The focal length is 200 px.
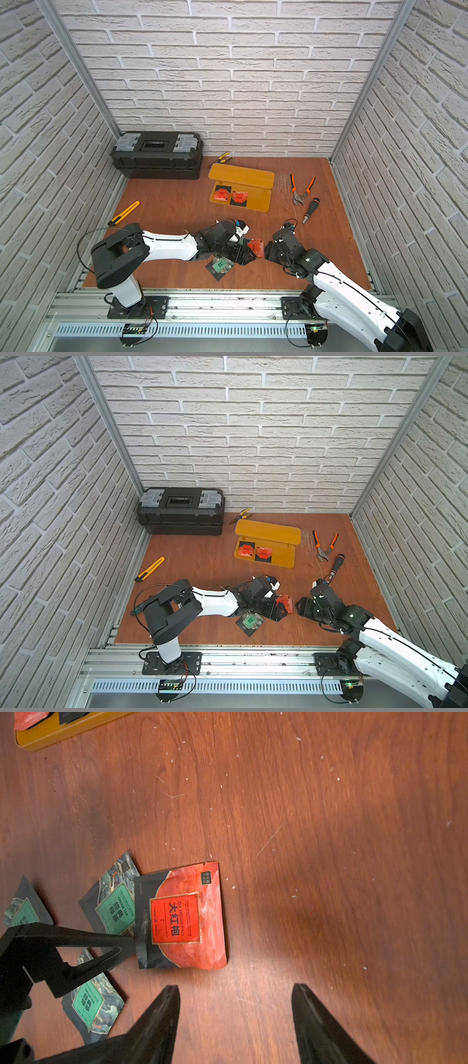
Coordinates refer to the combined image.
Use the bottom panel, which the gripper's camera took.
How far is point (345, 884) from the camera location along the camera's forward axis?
4.87 inches

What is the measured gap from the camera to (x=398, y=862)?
11.3 cm

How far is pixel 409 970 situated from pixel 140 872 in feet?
0.698

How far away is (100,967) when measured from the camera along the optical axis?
7.14 inches

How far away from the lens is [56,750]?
0.231 meters

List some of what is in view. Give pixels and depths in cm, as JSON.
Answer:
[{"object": "loose red tea bag", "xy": [182, 916], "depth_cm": 16.6}]

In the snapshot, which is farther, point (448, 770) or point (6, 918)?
point (6, 918)

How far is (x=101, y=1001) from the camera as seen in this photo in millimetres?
207

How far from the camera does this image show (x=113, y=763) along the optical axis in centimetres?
19.6

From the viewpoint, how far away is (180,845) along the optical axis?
17.0 centimetres

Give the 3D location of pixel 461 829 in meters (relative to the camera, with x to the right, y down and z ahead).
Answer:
(0.121, -0.029, 0.103)

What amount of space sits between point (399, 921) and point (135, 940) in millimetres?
206

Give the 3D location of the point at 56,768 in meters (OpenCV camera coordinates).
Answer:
(-0.209, -0.130, 0.232)

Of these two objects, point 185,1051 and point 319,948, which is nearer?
point 319,948

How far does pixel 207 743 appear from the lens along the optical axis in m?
0.156

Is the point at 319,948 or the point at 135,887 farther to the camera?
the point at 135,887

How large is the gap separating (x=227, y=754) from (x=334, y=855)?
10.6 cm

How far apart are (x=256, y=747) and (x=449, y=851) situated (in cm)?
13.2
